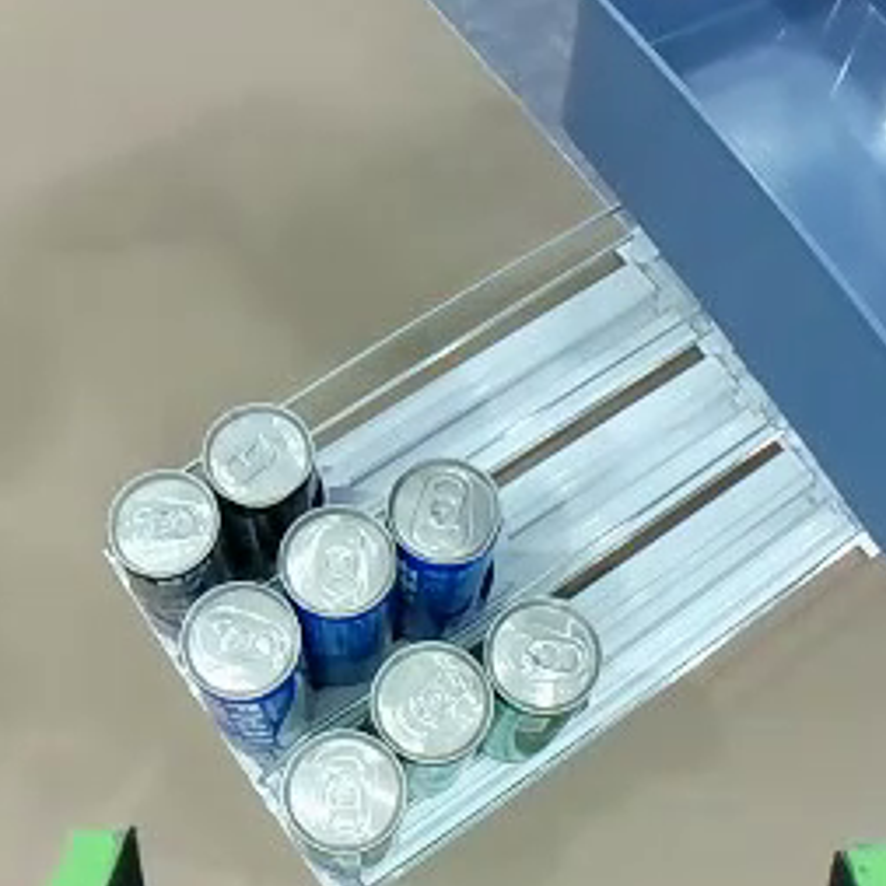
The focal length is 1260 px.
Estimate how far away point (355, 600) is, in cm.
53.7
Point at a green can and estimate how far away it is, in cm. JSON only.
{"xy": [541, 653], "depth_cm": 53.7}
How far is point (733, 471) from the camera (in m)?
0.72
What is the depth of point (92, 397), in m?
0.71
